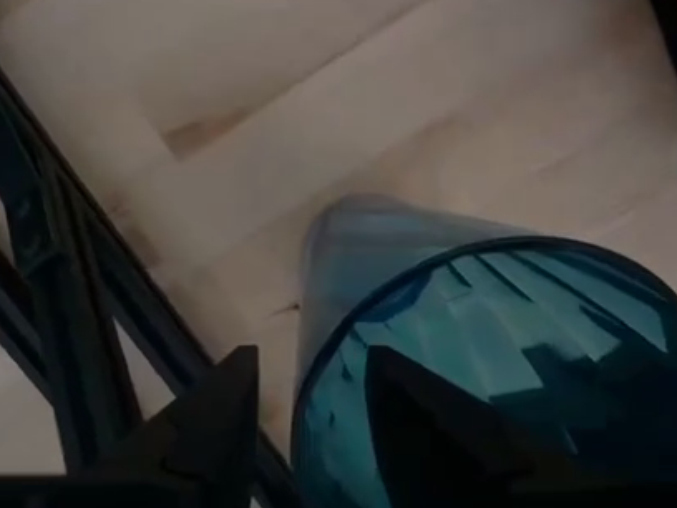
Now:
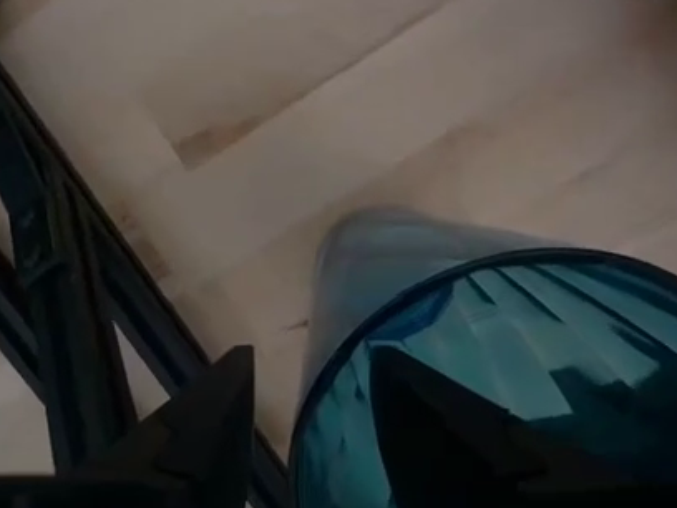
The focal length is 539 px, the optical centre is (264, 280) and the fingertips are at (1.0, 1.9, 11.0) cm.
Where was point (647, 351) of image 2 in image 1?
[610, 329]
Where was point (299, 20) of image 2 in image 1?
[284, 17]
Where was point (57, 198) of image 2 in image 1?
[52, 189]
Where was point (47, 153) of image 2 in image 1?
[39, 145]
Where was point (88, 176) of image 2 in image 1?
[79, 168]
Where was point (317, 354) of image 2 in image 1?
[310, 338]
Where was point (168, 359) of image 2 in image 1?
[165, 350]
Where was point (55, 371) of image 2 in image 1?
[61, 366]
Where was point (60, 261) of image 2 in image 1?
[58, 251]
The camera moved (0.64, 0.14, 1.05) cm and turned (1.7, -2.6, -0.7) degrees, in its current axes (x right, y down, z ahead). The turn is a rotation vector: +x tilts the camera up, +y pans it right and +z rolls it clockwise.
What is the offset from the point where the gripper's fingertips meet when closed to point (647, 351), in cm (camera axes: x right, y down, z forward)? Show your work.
In image 1: (610, 329)
Lens distortion: small
Corrected for the turn = (610, 329) rotated by (-1.7, 2.6, 0.7) degrees = (646, 351)
Shift in x = 646 − 647 = -1 px, too small to triangulate
Depth by eye ≈ 11.2 cm
Right of the camera = (x − centre x) × depth ÷ focal length = (647 − 264) × 11.2 ÷ 539 = 8.0 cm
Down from the camera = (y − centre y) × depth ÷ focal length = (351 − 280) × 11.2 ÷ 539 = 1.5 cm
Offset = (right, down, depth) − fingertips = (8.0, 1.5, 11.2) − (1.0, 1.9, 11.0) = (7.0, -0.4, 0.2) cm
Between the fingers? no
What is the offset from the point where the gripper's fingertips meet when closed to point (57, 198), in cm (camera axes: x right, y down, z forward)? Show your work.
In image 1: (52, 189)
Lens distortion: small
Corrected for the turn = (52, 189) rotated by (-1.7, 2.6, 0.7) degrees = (82, 204)
Shift in x = 82 − 57 = 25 px
Pixels from centre = 82 − 264 = -182 px
Depth = (focal length × move right − pixels from centre × move ahead) ÷ shift = (539 × 0.64 − (-182) × 1.05) ÷ 25 = (344.96 − (-191.1)) ÷ 25 = 536.06 ÷ 25 = 21.4 cm
Right of the camera = (x − centre x) × depth ÷ focal length = (57 − 264) × 21.4 ÷ 539 = -8.2 cm
Down from the camera = (y − centre y) × depth ÷ focal length = (198 − 280) × 21.4 ÷ 539 = -3.3 cm
Offset = (right, down, depth) − fingertips = (-8.2, -3.3, 21.4) − (1.0, 1.9, 11.0) = (-9.2, -5.2, 10.4) cm
Between the fingers? no
